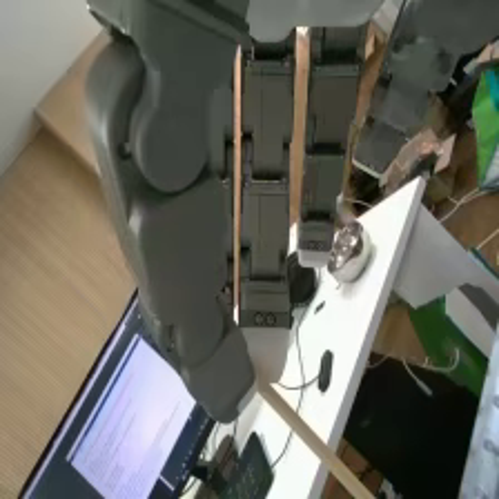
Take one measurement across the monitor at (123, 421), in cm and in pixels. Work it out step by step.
Physical size ≈ 32.2 cm
Edge pixels: (78, 396), (194, 463)
Size in the image = √((194 − 78)² + (463 − 396)²) = 134 px
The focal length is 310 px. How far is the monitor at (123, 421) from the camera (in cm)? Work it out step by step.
Depth = focal length × physical size ÷ size in the image = 310 × 32.2 ÷ 134 = 74.5 cm
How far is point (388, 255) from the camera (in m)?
0.595
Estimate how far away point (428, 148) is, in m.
1.864
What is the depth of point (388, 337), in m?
1.709
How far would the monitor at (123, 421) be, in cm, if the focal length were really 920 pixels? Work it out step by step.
Depth = focal length × physical size ÷ size in the image = 920 × 32.2 ÷ 134 = 221.1 cm
